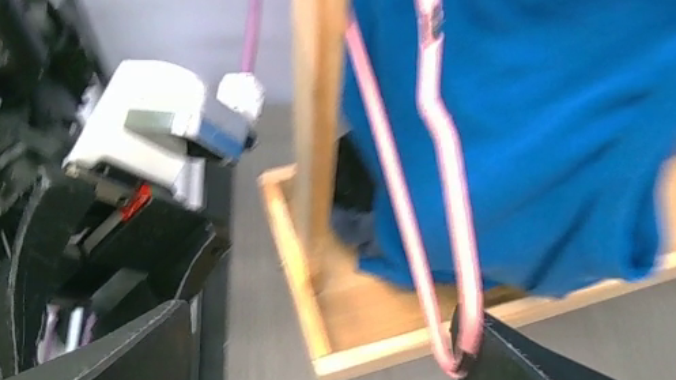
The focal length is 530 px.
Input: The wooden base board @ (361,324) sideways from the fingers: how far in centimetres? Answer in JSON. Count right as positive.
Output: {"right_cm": 3.6}
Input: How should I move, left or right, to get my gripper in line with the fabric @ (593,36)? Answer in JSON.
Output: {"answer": "right"}
